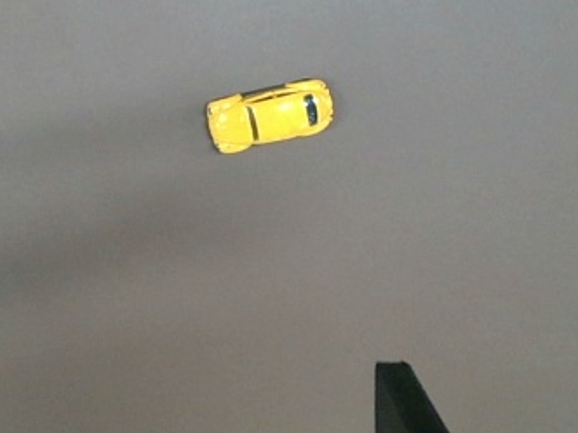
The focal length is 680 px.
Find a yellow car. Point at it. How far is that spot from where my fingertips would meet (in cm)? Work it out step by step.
Where the fingertips would meet: pixel (179, 374), depth ≈ 16.4 cm
Yellow car: pixel (291, 110), depth ≈ 55.8 cm
Ahead = object depth − fingertip depth = 55.8 − 16.4 = 39.4 cm
Right of the fingertips ≈ 6.7 cm
Down from the fingertips ≈ -7.6 cm
Distance = √(ahead² + right² + down²) = √(39.4² + 6.7² + (-7.6)²) = 40.7 cm
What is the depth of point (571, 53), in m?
0.573
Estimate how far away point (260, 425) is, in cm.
64.1
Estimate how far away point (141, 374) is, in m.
0.636
